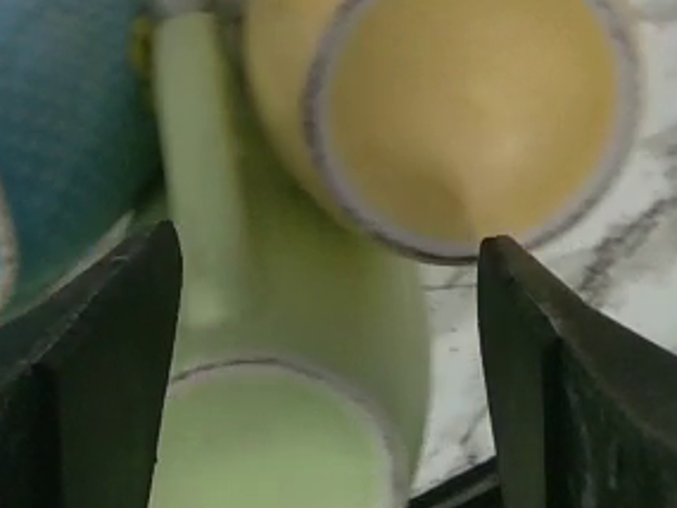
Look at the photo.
| the spot at (671, 10) depth (mm) | 245 |
| lens-to-spot at (507, 333) distance (mm) | 122 |
| the spot at (274, 371)/the spot at (611, 39) farther from lens | spot at (274, 371) |
| sensor-to-spot at (599, 316) distance (mm) | 109 |
